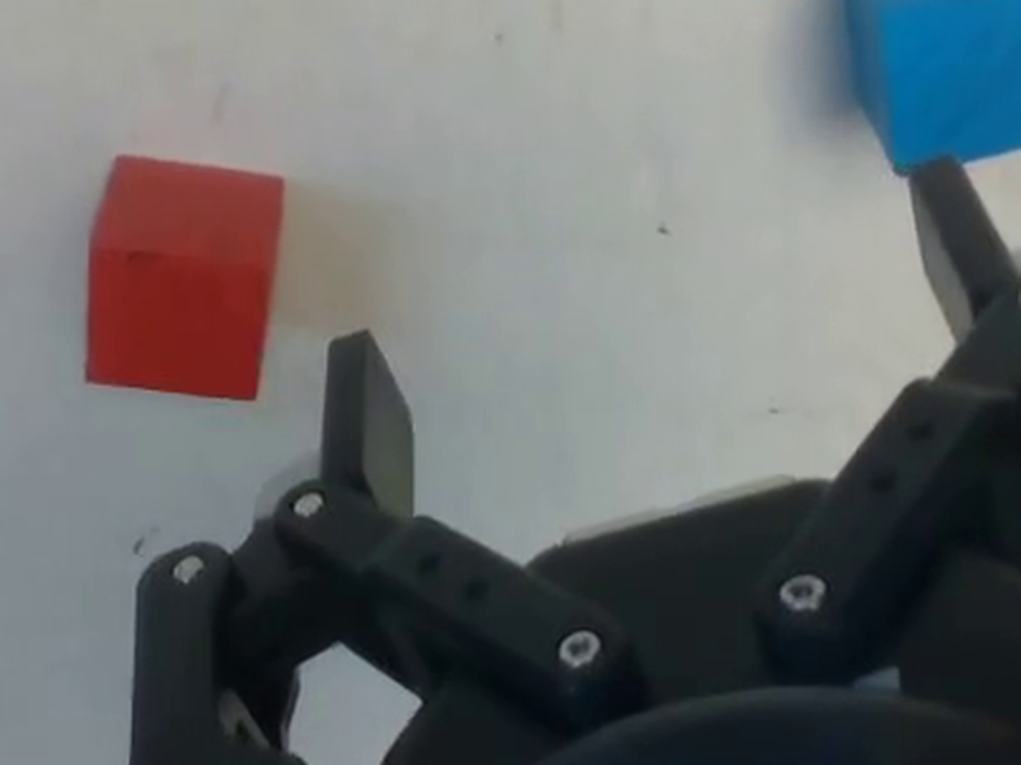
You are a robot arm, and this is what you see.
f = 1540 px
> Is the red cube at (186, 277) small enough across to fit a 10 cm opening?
Yes.
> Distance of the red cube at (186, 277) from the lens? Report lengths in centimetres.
About 42.5 cm.
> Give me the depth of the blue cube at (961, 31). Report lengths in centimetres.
About 38.4 cm.
